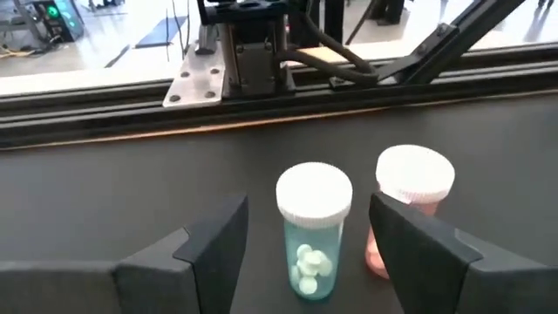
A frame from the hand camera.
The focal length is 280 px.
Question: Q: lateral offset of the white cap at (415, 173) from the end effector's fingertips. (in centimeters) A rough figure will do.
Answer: Right by 4 cm

